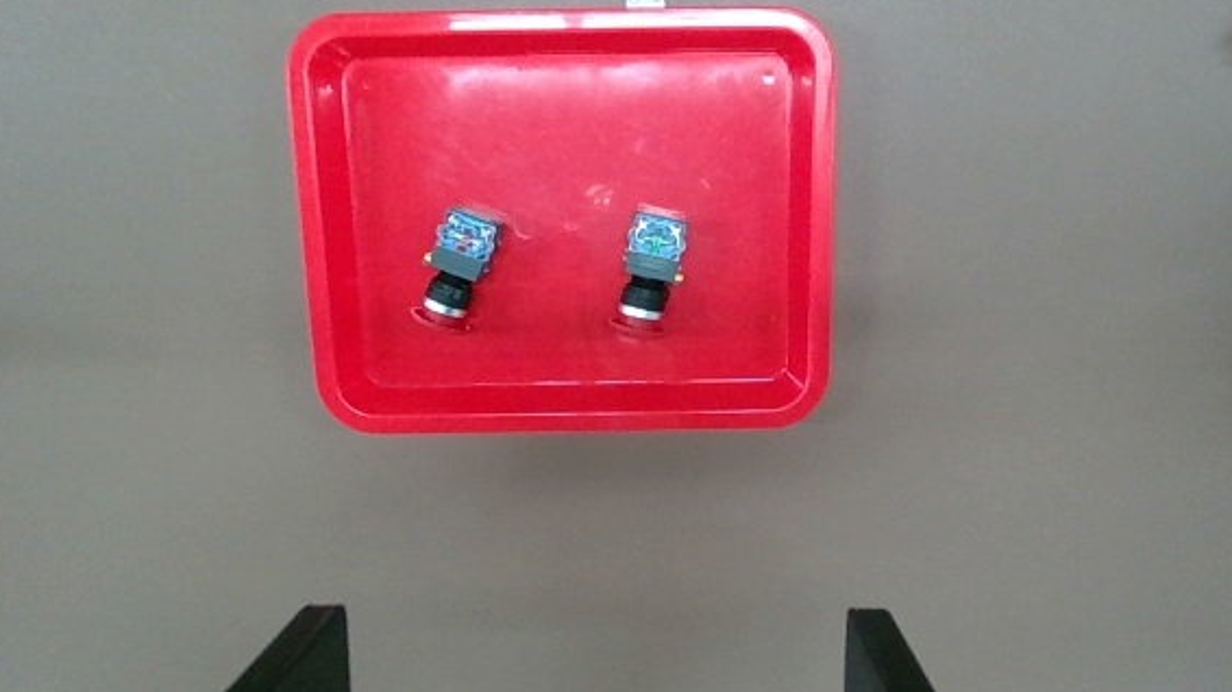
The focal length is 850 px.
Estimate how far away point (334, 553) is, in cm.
59.6
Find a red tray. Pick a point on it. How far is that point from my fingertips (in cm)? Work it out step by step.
Where the fingertips would meet: pixel (600, 626), depth ≈ 16.4 cm
Red tray: pixel (556, 122), depth ≈ 53.8 cm
Forward = object depth − fingertip depth = 53.8 − 16.4 = 37.4 cm
Right of the fingertips ≈ -5.2 cm
Down from the fingertips ≈ -18.0 cm
Straight-line distance = √(forward² + right² + down²) = √(37.4² + (-5.2)² + (-18.0)²) = 41.8 cm
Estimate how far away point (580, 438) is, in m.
0.581
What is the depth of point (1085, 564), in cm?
60.3
